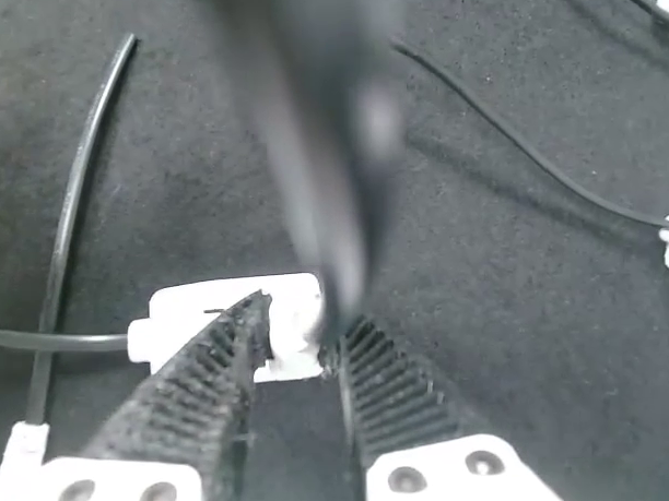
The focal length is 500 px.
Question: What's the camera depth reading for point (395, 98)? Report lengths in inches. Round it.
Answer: Its depth is about 7 in.

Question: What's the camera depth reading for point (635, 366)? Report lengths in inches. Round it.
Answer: Its depth is about 7 in.

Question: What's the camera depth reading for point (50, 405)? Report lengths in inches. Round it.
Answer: Its depth is about 6 in.

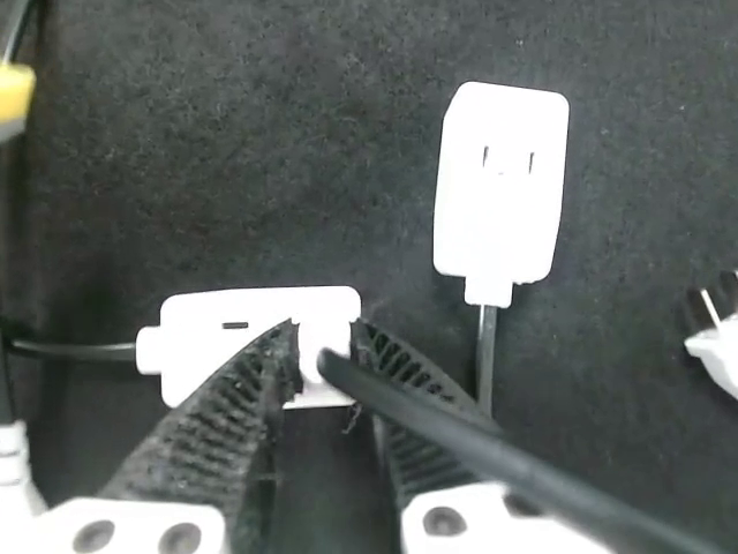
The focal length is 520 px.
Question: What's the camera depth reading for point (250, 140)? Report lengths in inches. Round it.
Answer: Its depth is about 6 in.

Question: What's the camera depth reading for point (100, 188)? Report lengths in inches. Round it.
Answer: Its depth is about 6 in.

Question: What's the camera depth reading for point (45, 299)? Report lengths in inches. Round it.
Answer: Its depth is about 6 in.

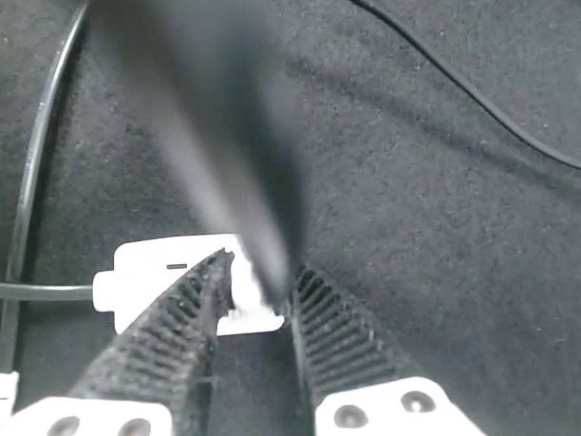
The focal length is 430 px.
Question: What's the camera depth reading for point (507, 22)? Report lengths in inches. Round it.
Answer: Its depth is about 6 in.

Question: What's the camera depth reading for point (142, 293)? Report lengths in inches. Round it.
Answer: Its depth is about 5 in.

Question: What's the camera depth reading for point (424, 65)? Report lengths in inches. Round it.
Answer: Its depth is about 6 in.

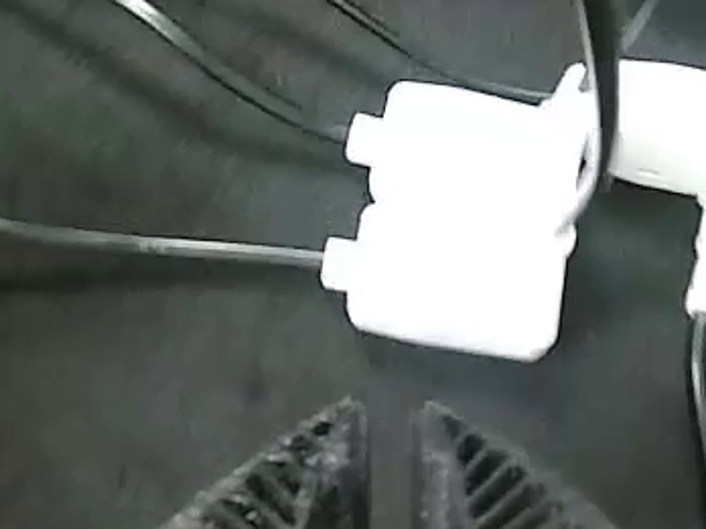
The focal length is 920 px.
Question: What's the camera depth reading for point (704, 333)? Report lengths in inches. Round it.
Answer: Its depth is about 9 in.

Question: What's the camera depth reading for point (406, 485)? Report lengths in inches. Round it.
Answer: Its depth is about 9 in.

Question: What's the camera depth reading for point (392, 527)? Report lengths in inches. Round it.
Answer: Its depth is about 8 in.

